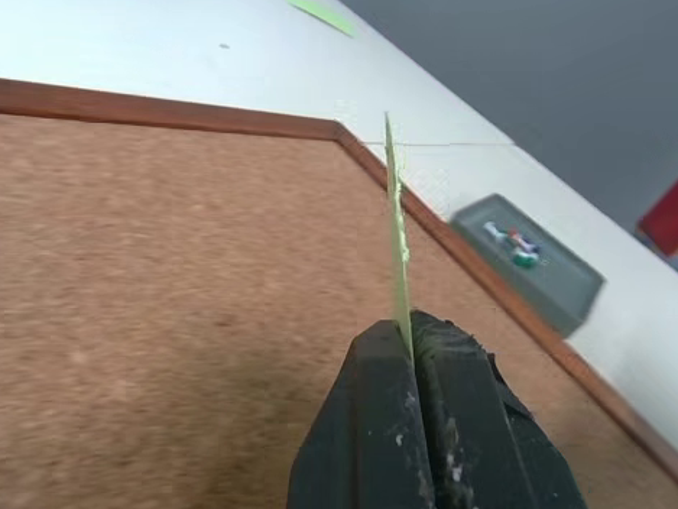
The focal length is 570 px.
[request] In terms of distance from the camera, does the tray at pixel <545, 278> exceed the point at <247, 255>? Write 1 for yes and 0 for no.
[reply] 1
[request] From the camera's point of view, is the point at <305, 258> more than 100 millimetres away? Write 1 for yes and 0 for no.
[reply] 1
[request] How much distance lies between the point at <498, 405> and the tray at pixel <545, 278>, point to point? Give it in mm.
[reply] 300 millimetres
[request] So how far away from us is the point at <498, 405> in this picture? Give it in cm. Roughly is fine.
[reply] 7 centimetres
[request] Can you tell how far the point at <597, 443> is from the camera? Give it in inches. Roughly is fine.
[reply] 8 inches
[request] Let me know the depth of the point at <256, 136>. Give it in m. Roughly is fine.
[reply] 0.28 metres
